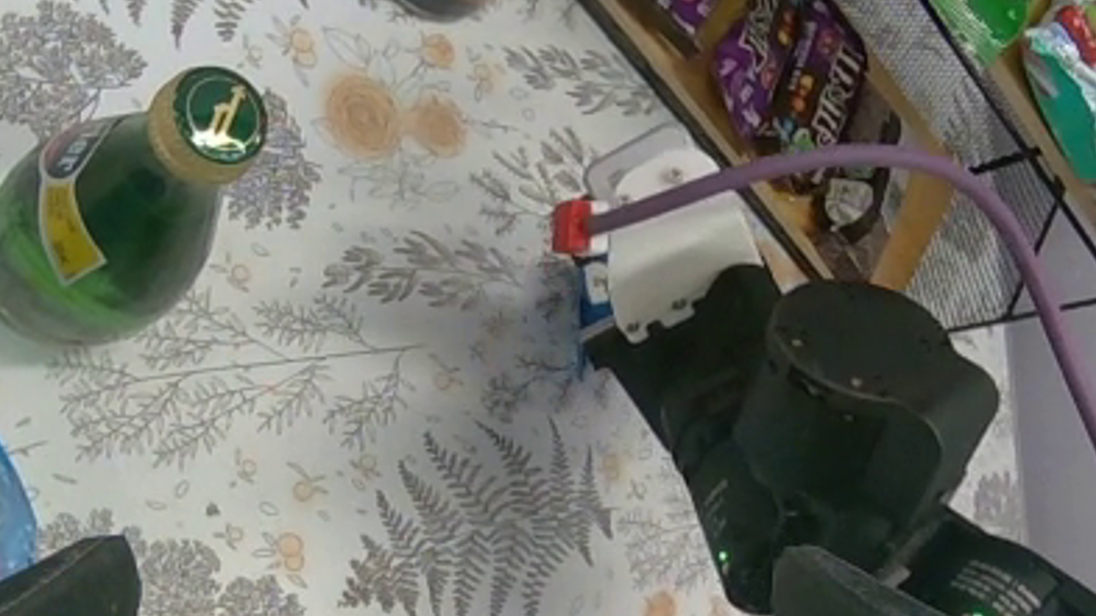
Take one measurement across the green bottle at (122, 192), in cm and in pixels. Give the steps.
Actual span ~ 6.3 cm
Edges: (86, 120), (176, 299)
Span in pixels = sqrt((176 - 86)**2 + (299 - 120)**2) = 200 px
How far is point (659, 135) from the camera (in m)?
0.395
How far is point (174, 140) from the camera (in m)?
0.266
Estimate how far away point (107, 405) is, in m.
0.433
